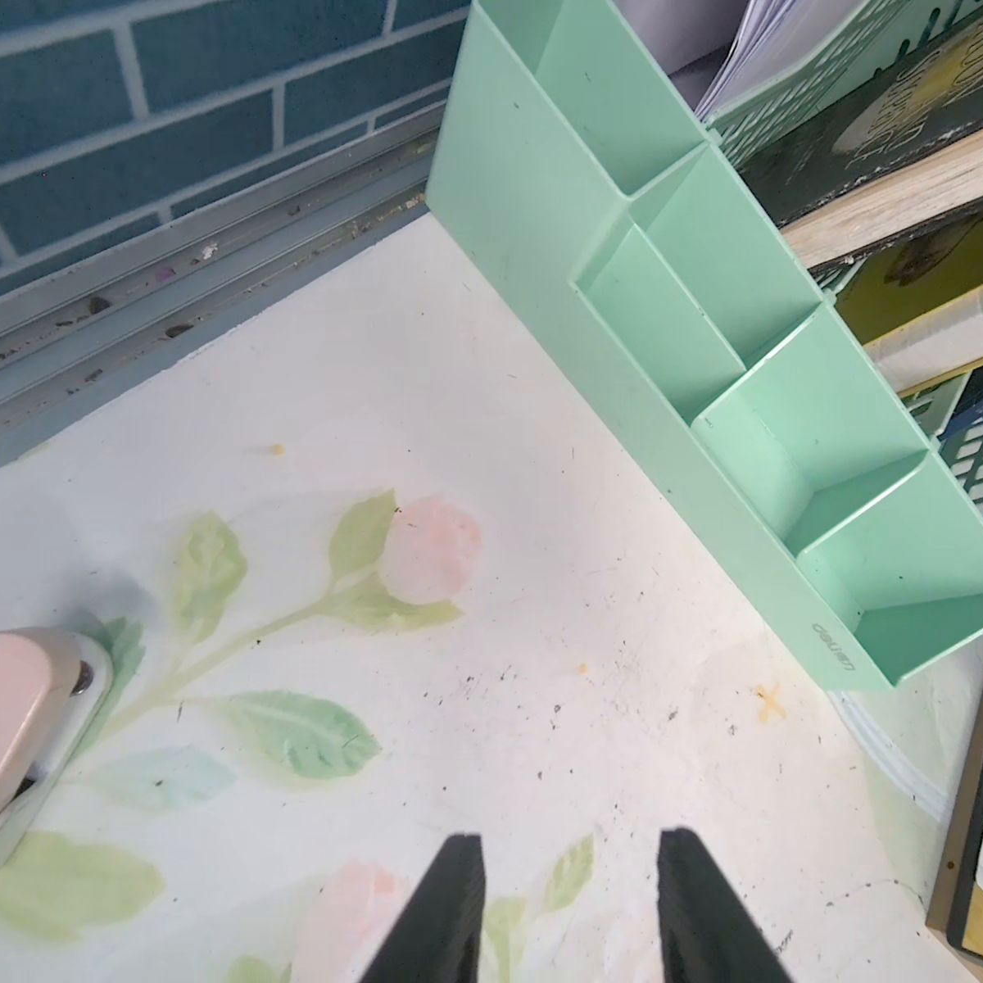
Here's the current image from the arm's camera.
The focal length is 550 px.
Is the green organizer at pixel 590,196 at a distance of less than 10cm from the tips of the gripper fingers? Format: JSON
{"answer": false}

